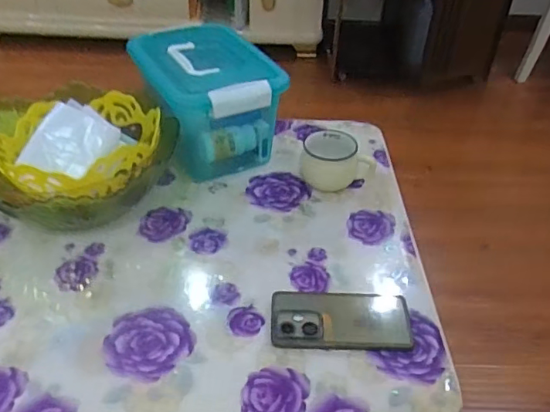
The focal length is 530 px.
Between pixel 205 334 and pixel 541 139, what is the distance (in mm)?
1832

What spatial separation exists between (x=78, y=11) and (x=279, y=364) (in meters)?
2.145

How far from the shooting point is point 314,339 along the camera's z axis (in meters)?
0.598

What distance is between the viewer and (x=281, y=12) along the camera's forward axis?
7.383 feet

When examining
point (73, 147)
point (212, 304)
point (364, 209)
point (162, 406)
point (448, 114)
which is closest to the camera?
point (162, 406)

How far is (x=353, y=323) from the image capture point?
24.24 inches

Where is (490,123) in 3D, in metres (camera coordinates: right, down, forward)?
(0.842, -0.321, 2.077)

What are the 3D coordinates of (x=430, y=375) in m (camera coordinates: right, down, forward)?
(0.169, 0.184, 0.578)

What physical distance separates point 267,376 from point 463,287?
1.061 metres

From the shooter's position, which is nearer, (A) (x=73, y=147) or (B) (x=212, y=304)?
(B) (x=212, y=304)

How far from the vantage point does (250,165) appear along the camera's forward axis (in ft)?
2.822

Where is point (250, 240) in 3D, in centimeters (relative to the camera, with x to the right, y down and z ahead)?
(-3.4, 4.7, 73.5)

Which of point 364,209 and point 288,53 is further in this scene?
point 288,53

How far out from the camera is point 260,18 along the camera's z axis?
227.1cm

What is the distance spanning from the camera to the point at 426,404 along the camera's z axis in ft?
1.822

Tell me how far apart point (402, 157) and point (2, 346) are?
153.3 cm

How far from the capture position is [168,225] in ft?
2.458

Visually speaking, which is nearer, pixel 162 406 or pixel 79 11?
pixel 162 406

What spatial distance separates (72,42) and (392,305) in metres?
2.176

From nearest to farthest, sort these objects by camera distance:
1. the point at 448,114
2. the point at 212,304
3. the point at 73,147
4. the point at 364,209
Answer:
the point at 212,304, the point at 73,147, the point at 364,209, the point at 448,114

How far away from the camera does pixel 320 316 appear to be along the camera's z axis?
0.614 metres

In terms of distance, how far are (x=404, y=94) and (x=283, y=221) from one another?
143.7cm

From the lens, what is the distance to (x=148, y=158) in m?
0.711
